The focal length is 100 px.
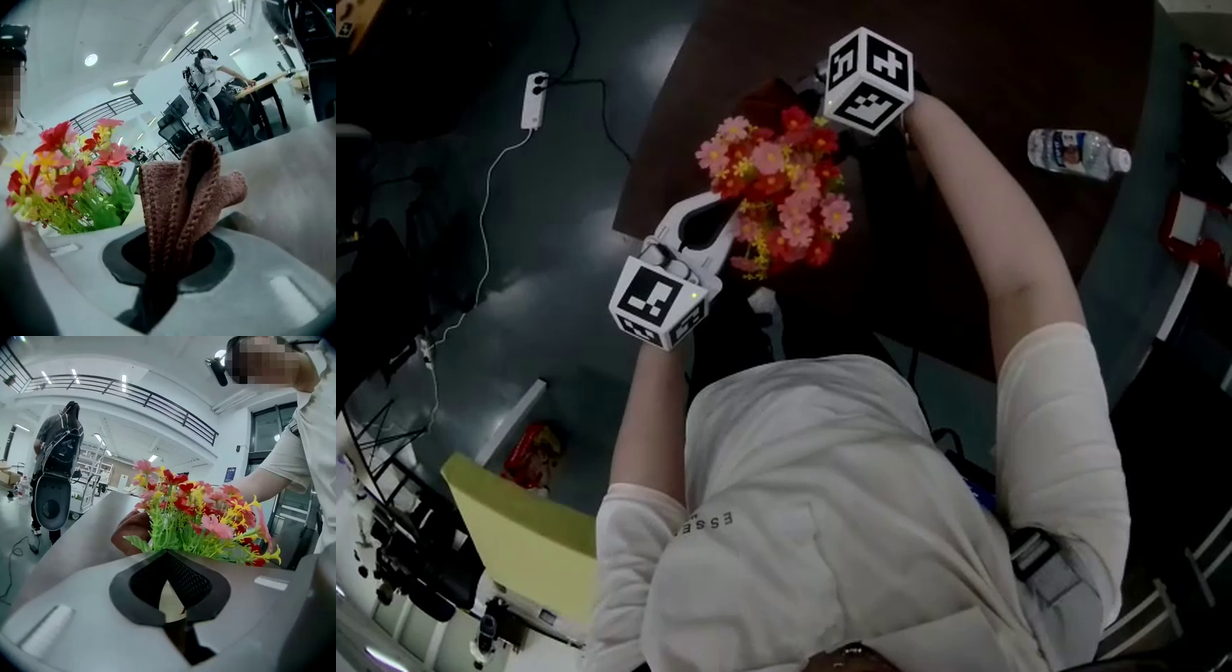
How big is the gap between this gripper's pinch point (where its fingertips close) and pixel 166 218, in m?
0.05

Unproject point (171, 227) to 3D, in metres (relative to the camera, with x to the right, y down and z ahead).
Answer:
(0.002, 0.039, 0.058)

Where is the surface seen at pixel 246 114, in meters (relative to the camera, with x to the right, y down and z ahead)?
(0.942, -0.651, 0.916)

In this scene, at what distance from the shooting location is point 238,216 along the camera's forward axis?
90 millimetres

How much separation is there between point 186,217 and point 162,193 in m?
0.02

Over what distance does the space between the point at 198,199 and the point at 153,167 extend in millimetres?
39

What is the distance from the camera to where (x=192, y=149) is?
0.195 feet

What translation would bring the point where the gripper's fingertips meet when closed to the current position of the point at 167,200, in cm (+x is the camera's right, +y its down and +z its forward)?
(0.3, -3.2, -4.2)

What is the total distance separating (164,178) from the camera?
7.0 centimetres

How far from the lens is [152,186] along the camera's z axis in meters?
0.07

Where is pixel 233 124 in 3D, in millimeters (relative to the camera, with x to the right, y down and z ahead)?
(858, -565, 1087)

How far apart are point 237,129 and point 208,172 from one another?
1.43m

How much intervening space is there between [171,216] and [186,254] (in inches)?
1.35

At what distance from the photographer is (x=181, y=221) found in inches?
2.34

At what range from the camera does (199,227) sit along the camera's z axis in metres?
0.06

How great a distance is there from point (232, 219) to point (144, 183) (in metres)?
0.10

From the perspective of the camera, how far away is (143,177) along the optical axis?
0.07m

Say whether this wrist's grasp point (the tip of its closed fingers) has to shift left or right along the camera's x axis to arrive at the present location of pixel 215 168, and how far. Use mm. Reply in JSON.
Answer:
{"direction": "right", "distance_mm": 33}

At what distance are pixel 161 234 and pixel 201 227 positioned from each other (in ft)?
0.09

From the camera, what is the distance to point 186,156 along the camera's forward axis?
0.197 ft

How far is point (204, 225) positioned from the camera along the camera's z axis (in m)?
0.06
